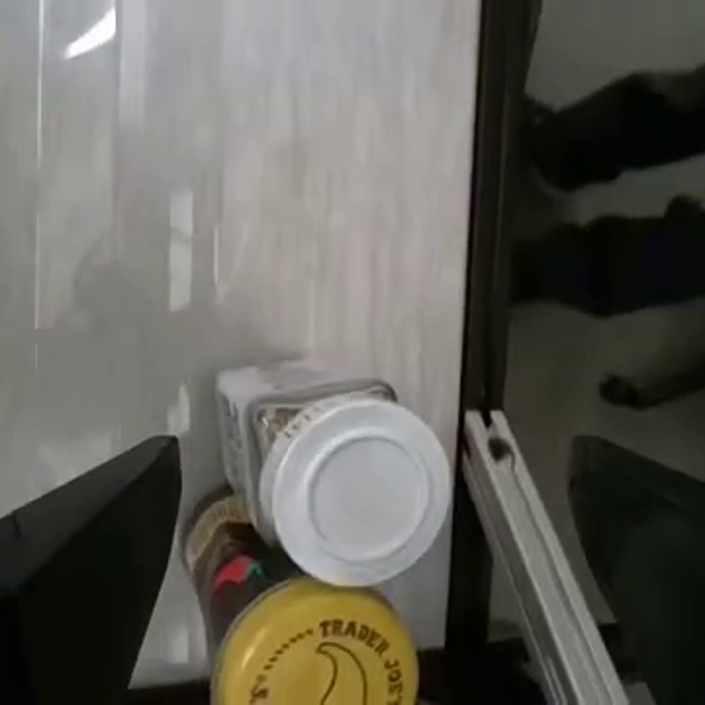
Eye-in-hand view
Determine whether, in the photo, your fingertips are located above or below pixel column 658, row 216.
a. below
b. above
a.
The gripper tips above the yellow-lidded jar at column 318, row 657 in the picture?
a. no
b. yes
b.
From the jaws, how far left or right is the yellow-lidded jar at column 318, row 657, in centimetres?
Left: 1.1 centimetres.
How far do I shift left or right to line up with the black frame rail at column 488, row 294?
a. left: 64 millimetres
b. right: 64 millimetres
b.
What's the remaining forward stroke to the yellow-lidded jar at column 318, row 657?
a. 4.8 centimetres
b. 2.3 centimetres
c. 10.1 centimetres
b.
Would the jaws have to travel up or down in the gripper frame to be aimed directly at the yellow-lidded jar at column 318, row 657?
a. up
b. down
b.
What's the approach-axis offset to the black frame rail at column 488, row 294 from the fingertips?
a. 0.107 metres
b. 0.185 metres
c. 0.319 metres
b.
